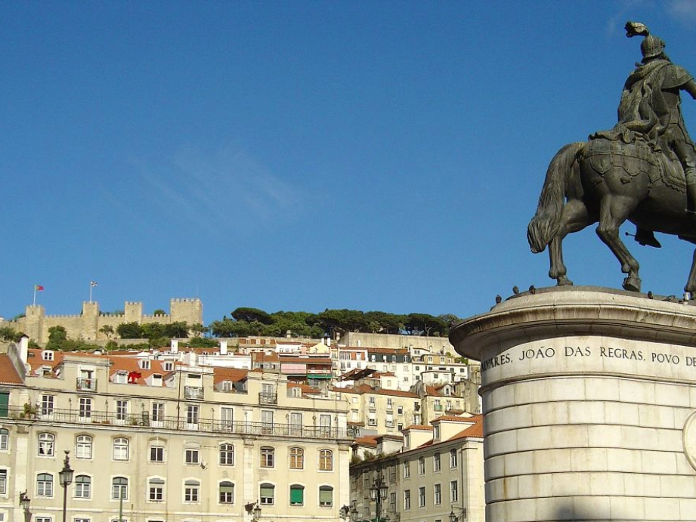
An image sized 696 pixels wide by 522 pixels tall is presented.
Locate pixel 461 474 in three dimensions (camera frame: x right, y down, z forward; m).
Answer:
(6.11, 11.48, 69.75)

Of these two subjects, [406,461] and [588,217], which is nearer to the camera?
[588,217]

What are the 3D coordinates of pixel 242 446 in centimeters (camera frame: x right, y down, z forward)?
(-587, 1028, 7216)

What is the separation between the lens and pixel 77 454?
68668mm

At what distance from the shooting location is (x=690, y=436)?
18.8 metres

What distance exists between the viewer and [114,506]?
6831 cm

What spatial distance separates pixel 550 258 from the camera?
2001 cm

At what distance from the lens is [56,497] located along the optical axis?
222 feet

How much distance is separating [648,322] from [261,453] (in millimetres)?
55244

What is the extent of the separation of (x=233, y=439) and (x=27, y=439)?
11.1 meters

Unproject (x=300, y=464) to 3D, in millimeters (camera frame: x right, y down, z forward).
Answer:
(-2674, 11474, 73021)

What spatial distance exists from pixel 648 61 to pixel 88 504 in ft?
172

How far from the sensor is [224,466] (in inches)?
2812

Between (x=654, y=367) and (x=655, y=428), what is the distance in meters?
0.93

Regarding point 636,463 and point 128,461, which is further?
point 128,461

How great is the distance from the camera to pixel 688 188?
20519 mm

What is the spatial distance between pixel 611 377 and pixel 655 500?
1830 millimetres

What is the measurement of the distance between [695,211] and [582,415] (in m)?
4.29

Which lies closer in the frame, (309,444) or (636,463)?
(636,463)

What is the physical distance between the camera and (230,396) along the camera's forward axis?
7387 cm

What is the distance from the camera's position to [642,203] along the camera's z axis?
66.9 feet
